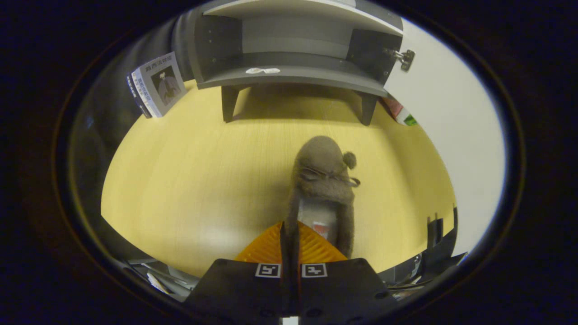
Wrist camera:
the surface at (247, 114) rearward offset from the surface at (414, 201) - 8.4 cm
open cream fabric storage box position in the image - not visible
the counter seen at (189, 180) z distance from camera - 21.2 cm
